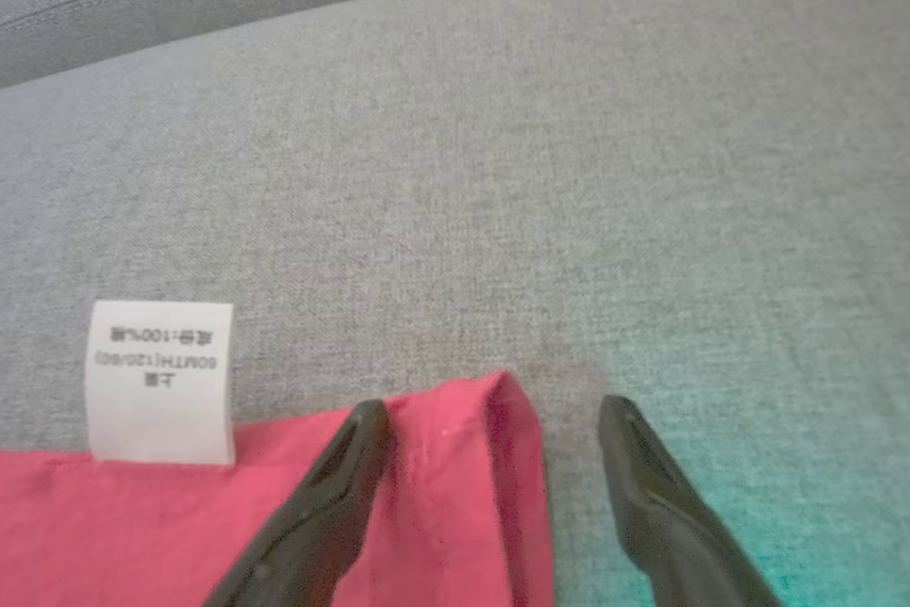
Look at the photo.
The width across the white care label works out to three centimetres.
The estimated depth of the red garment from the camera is nine centimetres.
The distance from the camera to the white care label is ten centimetres.
